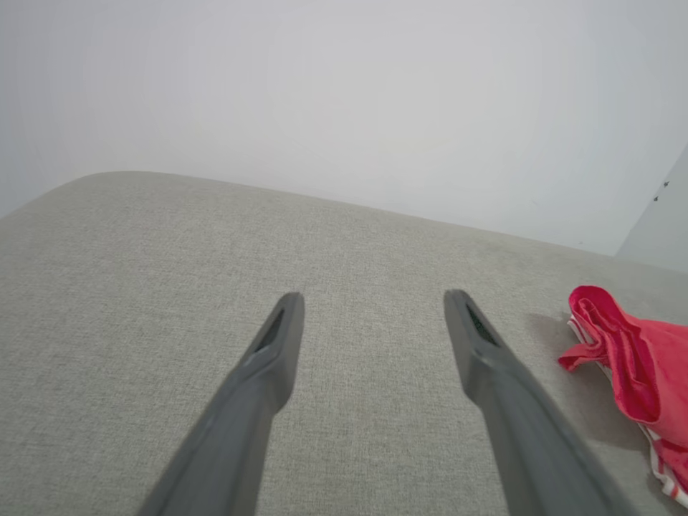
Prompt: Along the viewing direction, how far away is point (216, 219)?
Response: Roughly 41.6 centimeters.

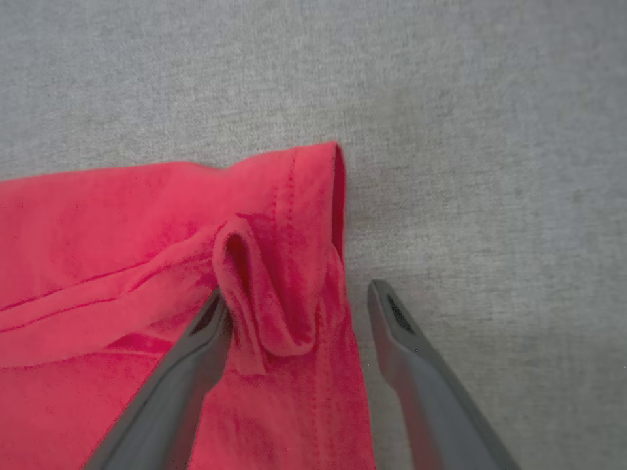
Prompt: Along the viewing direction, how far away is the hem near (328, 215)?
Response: Roughly 10.3 centimeters.

